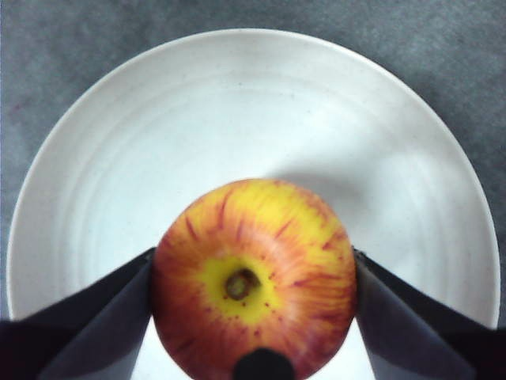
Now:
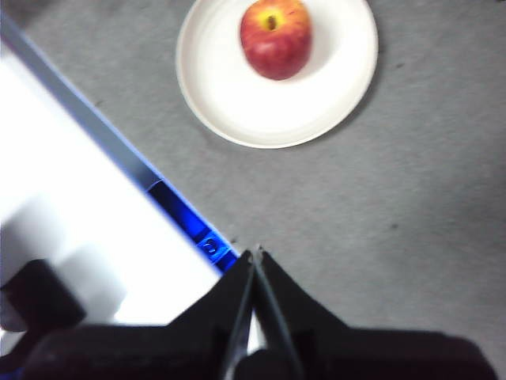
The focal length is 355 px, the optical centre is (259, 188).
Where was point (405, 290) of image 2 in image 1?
out of view
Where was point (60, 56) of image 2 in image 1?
out of view
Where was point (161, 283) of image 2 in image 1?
out of view
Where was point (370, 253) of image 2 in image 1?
out of view
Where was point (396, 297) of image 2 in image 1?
out of view
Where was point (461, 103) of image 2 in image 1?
out of view
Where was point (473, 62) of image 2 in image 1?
out of view
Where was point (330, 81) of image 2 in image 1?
hidden
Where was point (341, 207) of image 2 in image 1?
out of view
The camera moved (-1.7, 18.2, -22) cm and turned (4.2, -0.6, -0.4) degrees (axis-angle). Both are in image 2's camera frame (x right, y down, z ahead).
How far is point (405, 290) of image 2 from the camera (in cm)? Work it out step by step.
Same point in image 1: out of view, so can't triangulate
Estimated depth ~ 34.5 cm
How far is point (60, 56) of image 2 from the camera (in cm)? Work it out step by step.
Same point in image 1: out of view, so can't triangulate
Estimated depth ~ 41.1 cm
